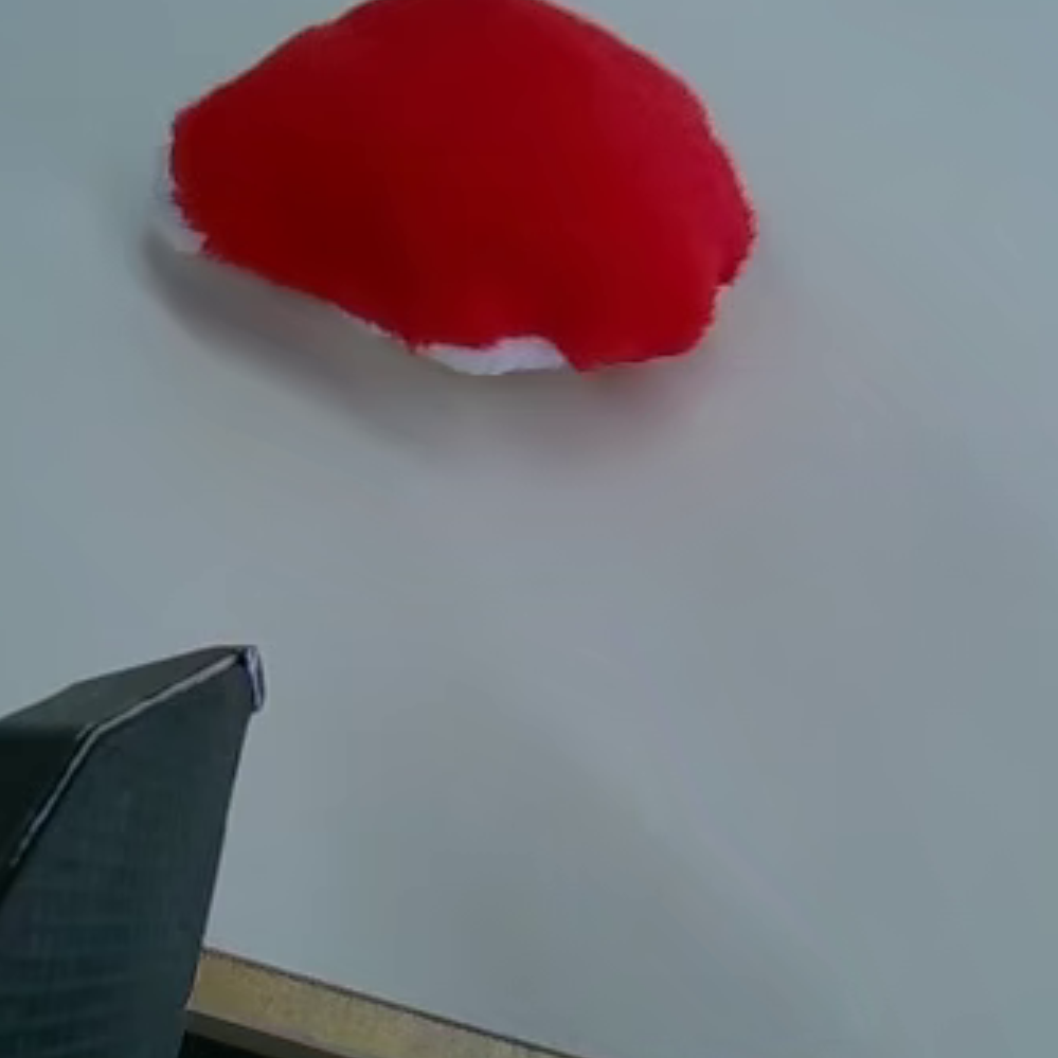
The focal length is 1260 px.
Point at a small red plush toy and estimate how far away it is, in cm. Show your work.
Location: (465, 166)
Edge pixels: (251, 70), (721, 286)
Apparent size = √((721 − 251)² + (286 − 70)²) = 517 px
Real size ≈ 8.1 cm
Depth = focal length × real size ÷ apparent size = 1260 × 8.1 ÷ 517 = 19.7 cm
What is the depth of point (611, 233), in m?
0.19
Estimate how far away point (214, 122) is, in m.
0.20
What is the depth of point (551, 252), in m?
0.19
